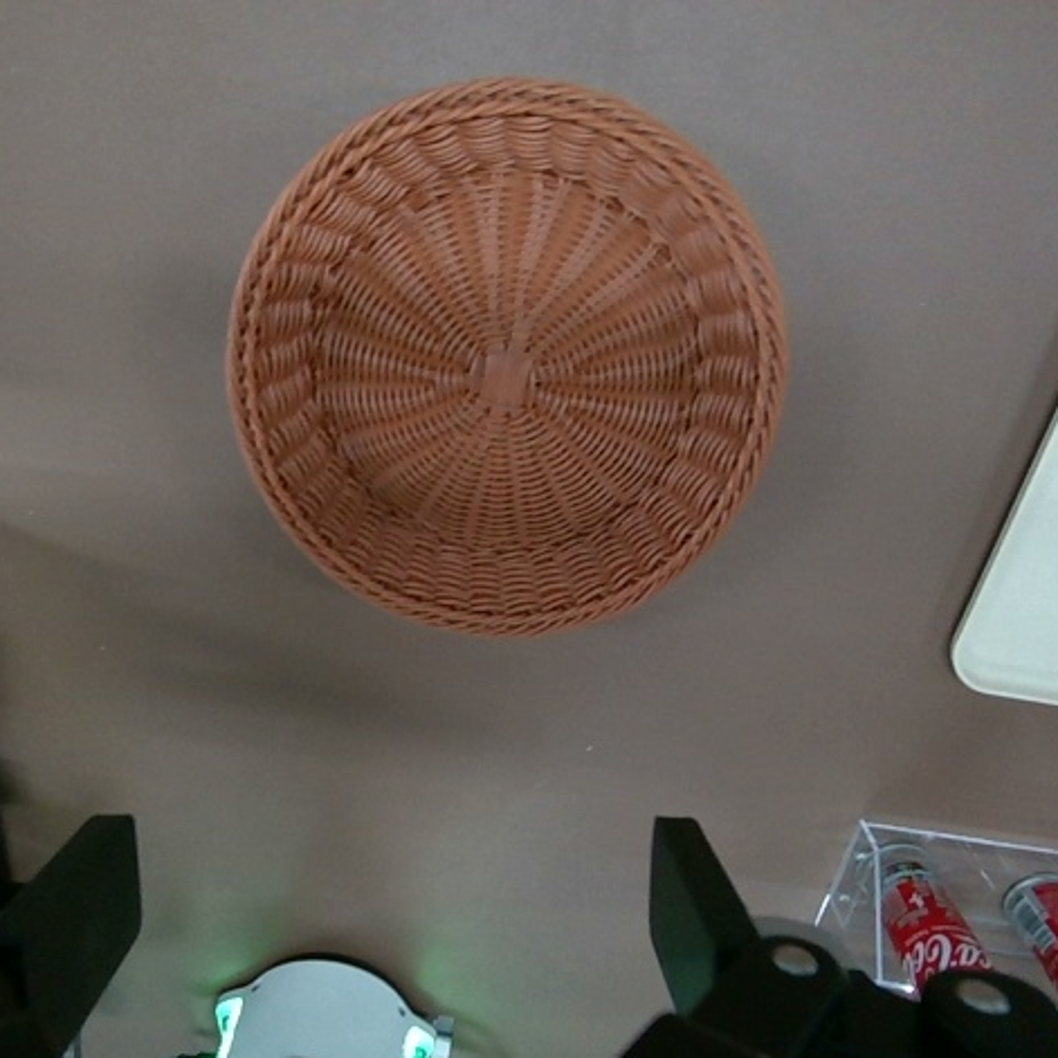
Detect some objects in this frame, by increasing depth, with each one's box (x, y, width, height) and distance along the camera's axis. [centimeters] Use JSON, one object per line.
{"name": "brown wicker basket", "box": [229, 79, 557, 557], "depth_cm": 49.4}
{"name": "red soda can", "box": [878, 845, 113, 146], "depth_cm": 56.1}

